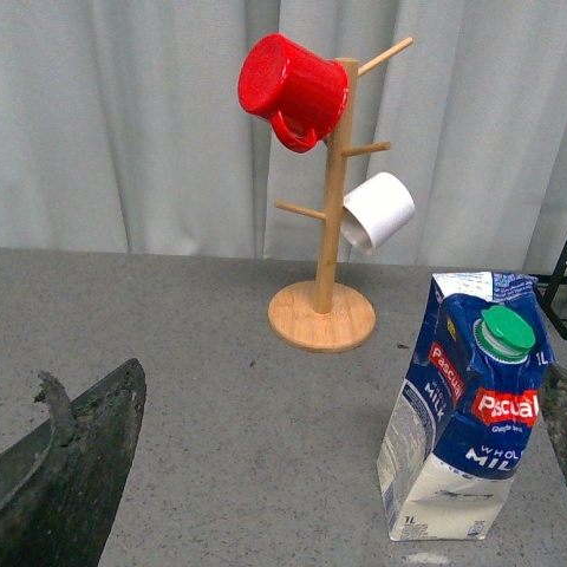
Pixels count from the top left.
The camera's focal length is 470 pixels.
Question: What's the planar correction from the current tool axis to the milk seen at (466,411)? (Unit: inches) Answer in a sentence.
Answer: The in-plane displacement from the gripper axis to the milk seen at (466,411) amounts to 3.5 inches to the right and 4.8 inches down.

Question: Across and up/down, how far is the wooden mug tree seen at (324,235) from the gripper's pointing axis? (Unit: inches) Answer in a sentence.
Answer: The in-plane displacement from the gripper axis to the wooden mug tree seen at (324,235) amounts to 0.9 inches to the right and 5.3 inches down.

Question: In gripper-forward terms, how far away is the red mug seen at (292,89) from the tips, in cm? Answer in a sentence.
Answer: The along-axis distance from the fingertips to the red mug seen at (292,89) works out to 32.5 centimeters.

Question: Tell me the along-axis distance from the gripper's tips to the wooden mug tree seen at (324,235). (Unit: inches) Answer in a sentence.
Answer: The forward distance from the fingertips along the tool axis to the wooden mug tree seen at (324,235) is 15.6 inches.

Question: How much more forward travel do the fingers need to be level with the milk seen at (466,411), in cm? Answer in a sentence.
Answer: The milk seen at (466,411) lies ahead of the gripper tips, along the gripper axis, by 11.8 centimeters.

